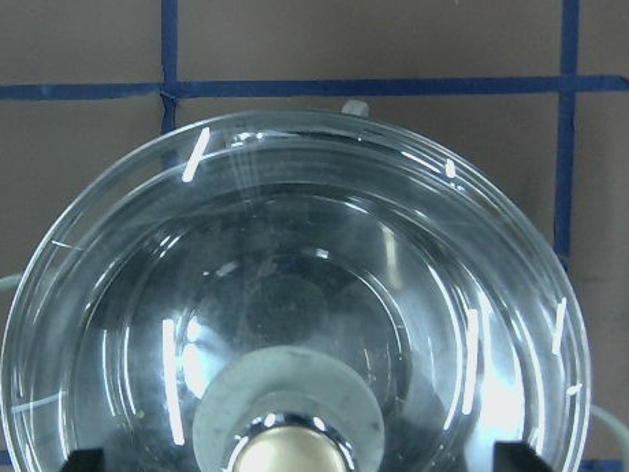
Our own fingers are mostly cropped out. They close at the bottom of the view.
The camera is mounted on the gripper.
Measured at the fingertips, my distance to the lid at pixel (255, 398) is 5.7 centimetres.
